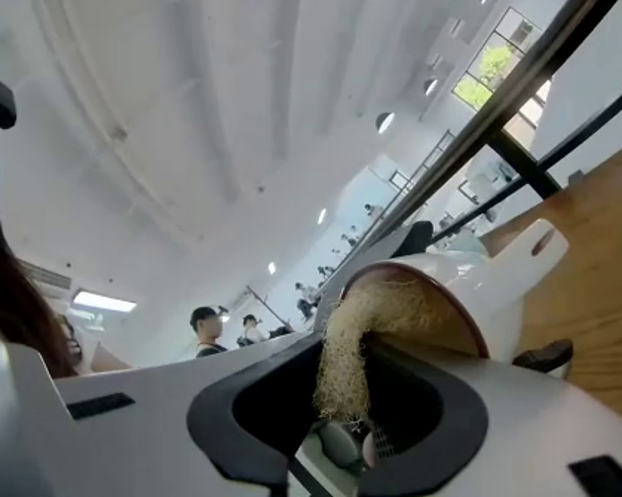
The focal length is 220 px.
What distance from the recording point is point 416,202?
82.8 cm

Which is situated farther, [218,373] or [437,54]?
[437,54]

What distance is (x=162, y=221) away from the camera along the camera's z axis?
336.6 centimetres

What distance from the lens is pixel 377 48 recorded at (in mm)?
3333

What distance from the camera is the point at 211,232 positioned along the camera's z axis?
4.369 meters

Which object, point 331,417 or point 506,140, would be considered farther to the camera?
point 506,140

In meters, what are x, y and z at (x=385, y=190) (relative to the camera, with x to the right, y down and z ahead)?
(1.749, -1.369, 4.999)

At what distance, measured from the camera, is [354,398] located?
0.286 feet

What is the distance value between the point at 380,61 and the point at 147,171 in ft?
15.852

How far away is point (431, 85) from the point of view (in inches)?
167.57

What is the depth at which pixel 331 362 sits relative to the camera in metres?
0.094

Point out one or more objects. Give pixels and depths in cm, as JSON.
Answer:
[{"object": "straw-coloured loofah scrubber", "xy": [345, 352], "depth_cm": 9.4}]

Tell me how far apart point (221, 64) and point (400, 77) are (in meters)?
4.447

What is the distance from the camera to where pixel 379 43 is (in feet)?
10.699

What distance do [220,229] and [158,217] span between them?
4.243 feet

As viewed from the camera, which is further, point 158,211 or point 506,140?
point 158,211

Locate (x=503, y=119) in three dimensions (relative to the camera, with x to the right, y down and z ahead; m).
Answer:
(0.485, -0.323, 0.385)

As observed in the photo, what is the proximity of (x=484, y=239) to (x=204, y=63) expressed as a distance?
322.0 centimetres
